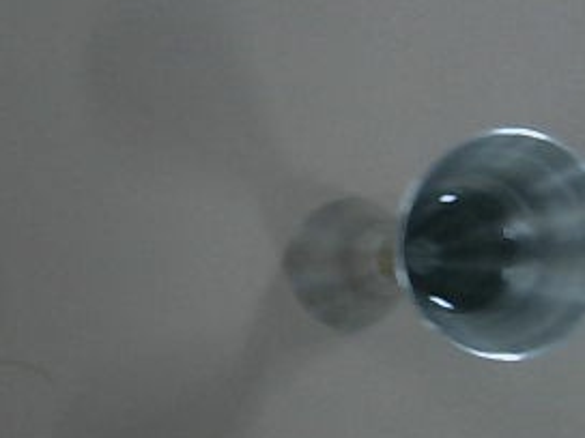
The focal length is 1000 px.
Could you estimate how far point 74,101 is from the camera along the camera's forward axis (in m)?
0.30

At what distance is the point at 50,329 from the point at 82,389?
2.1 cm

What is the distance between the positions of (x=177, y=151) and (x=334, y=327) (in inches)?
2.91

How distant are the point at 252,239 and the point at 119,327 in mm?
50

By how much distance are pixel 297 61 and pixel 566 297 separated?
0.13m

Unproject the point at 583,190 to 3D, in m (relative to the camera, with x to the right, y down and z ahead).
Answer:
(0.061, -0.006, 0.217)

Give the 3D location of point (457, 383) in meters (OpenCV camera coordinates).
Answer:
(0.053, 0.053, 0.324)

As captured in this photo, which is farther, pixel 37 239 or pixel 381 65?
pixel 381 65

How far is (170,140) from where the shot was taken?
31.0 cm

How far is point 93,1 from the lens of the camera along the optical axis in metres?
0.31

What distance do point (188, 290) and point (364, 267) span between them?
0.06 meters

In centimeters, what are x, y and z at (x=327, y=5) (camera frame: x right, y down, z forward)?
(1.1, -6.7, 32.3)

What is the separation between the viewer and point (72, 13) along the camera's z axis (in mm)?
306

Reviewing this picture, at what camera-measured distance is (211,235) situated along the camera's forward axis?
310 mm

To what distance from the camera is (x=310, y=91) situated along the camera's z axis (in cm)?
32.0

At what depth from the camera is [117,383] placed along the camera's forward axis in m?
0.30

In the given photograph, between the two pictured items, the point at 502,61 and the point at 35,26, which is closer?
the point at 35,26

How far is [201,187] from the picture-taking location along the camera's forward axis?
0.31 metres

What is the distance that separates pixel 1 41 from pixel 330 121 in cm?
10.3

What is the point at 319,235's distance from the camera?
1.042 ft
